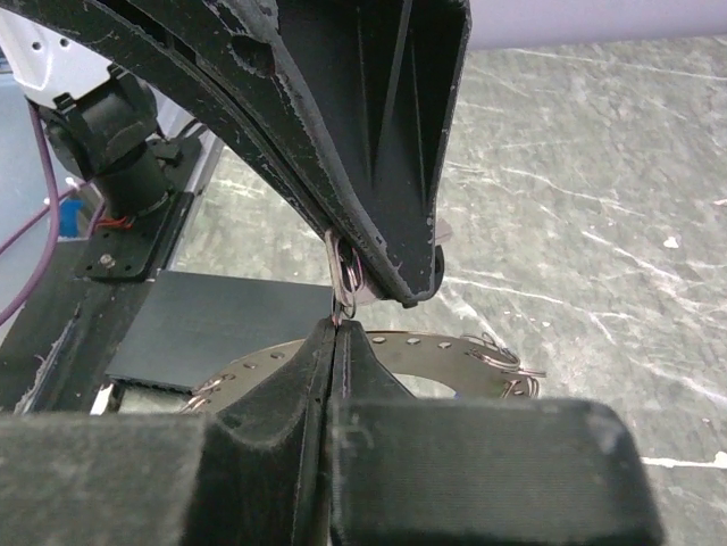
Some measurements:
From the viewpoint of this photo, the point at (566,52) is 23.4 inches away.
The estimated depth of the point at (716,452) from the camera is 12.1 inches.
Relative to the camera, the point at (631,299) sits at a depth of 15.0 inches.
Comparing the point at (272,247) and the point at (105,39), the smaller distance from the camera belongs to the point at (105,39).
